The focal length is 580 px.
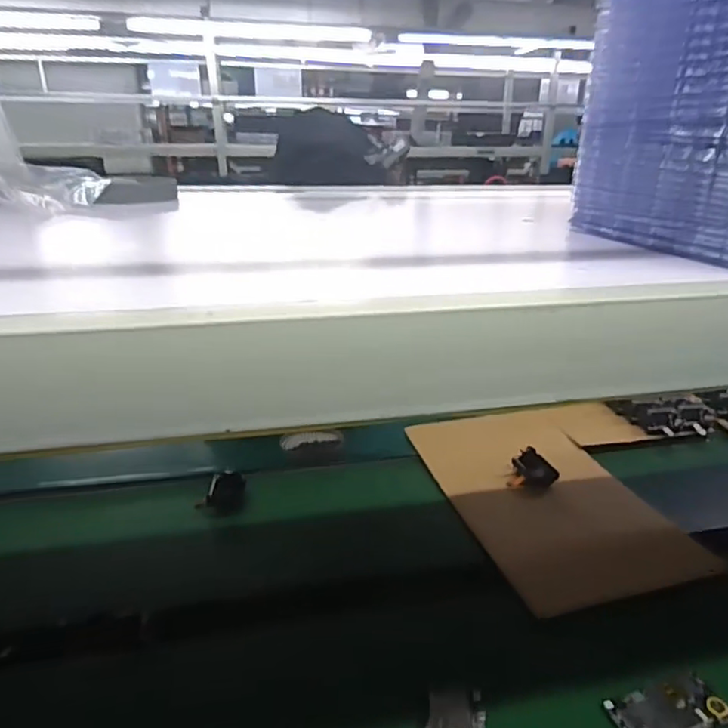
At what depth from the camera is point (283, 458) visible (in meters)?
1.00

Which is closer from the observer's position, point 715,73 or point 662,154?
point 715,73

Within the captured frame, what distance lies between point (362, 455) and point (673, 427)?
0.60 metres

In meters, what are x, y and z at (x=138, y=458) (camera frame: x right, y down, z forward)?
(-0.414, 0.179, 1.093)

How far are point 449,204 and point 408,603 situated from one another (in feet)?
2.51

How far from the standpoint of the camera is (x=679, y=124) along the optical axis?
1.206ft

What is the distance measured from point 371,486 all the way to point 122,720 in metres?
0.48

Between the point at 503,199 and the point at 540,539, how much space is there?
25.01 inches

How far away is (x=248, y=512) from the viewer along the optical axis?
92.2cm

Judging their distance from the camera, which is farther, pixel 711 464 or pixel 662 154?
pixel 711 464

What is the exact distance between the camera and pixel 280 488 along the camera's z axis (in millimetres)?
951

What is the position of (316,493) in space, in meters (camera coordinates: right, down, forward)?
(-0.076, 0.217, 0.949)

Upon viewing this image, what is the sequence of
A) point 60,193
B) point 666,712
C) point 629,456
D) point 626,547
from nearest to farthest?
point 666,712 → point 60,193 → point 626,547 → point 629,456

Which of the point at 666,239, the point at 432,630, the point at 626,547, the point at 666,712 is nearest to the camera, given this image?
the point at 666,239

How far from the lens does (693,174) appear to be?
35.9cm

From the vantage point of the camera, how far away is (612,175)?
17.02 inches

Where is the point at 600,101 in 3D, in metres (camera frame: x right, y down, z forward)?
(0.176, -0.191, 0.443)

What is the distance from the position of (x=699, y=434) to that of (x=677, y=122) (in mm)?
887

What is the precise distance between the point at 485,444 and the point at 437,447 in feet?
0.29

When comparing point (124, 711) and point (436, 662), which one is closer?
point (124, 711)

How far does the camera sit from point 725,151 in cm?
33.8

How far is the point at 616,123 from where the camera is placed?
0.43 m

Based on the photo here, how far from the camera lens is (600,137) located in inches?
17.53
